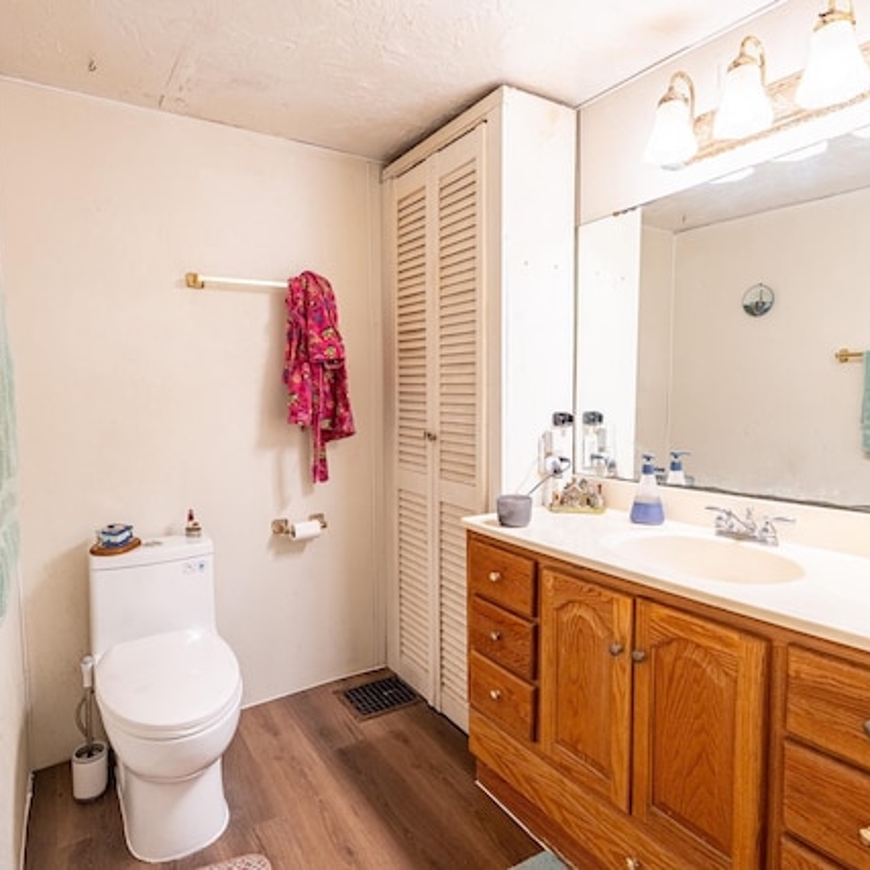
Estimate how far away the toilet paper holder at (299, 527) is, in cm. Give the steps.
Opposite edges: (271, 531), (328, 524)
True span ~ 23.5 cm
Apparent span = sqrt((328 - 271)**2 + (531 - 524)**2) = 57 px
Focal length ~ 560 px
Distance = focal length * true span / apparent span = 560 * 23.5 / 57 = 230.9 cm
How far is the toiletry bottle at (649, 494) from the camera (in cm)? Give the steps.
Opposite edges: (647, 454), (646, 525)
True span ~ 22.0 cm
Apparent span = sqrt((647 - 646)**2 + (525 - 454)**2) = 71 px
Distance = focal length * true span / apparent span = 560 * 22.0 / 71 = 173.5 cm
